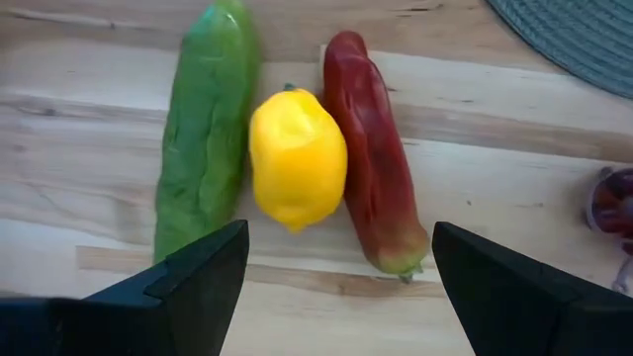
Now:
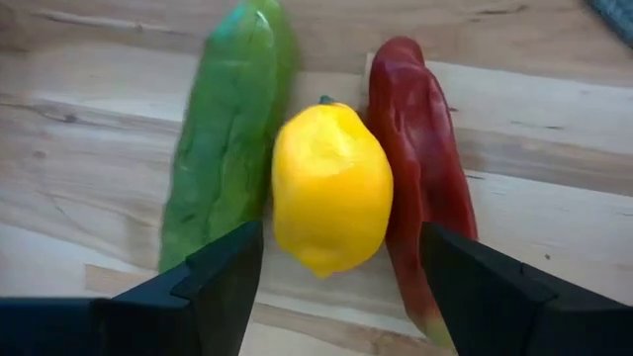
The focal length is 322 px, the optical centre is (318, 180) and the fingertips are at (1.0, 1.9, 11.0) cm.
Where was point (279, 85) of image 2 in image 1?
[249, 75]
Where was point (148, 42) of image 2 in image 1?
[122, 38]
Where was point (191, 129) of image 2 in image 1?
[176, 115]
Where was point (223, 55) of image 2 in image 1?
[200, 52]
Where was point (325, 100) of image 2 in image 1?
[289, 87]
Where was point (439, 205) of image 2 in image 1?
[383, 168]
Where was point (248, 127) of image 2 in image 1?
[227, 112]
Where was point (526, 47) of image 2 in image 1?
[445, 38]
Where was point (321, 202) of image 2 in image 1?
[292, 169]
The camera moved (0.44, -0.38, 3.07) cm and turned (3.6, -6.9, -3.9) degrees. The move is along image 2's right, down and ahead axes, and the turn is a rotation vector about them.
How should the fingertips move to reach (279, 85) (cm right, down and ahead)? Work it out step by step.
Same point in image 1: (249, 75)
Lens distortion: small
With the camera's turn undone = (249, 75) rotated by (-3.6, 6.9, 3.9) degrees = (296, 96)
Parallax in x = 296 - 279 = 17 px
Pixels from centre = 296 - 318 = -22 px
Depth = (focal length · move right - pixels from centre · move ahead) / parallax = (322 · 0.44 - (-22) · 3.07) / 17 = (141.68 - (-67.54)) / 17 = 209.22 / 17 = 12.3 cm
Right of the camera = (x - centre x) · depth / focal length = (279 - 318) · 12.3 / 322 = -1.5 cm
Down from the camera = (y - centre y) · depth / focal length = (85 - 180) · 12.3 / 322 = -3.6 cm
From the fingertips = (right, down, depth) - fingertips = (-1.5, -3.6, 12.3) - (1.0, 1.9, 11.0) = (-2.5, -5.5, 1.3) cm
Between the fingers? no
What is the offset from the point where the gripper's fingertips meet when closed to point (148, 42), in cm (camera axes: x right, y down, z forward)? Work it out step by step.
Same point in image 1: (122, 38)
Lens distortion: small
With the camera's turn undone = (122, 38) rotated by (-3.6, 6.9, 3.9) degrees = (184, 59)
Parallax in x = 184 - 148 = 36 px
Pixels from centre = 184 - 318 = -134 px
Depth = (focal length · move right - pixels from centre · move ahead) / parallax = (322 · 0.44 - (-134) · 3.07) / 36 = (141.68 - (-411.38)) / 36 = 553.06 / 36 = 15.4 cm
Right of the camera = (x - centre x) · depth / focal length = (148 - 318) · 15.4 / 322 = -8.1 cm
Down from the camera = (y - centre y) · depth / focal length = (42 - 180) · 15.4 / 322 = -6.6 cm
From the fingertips = (right, down, depth) - fingertips = (-8.1, -6.6, 15.4) - (1.0, 1.9, 11.0) = (-9.1, -8.5, 4.4) cm
Between the fingers? no
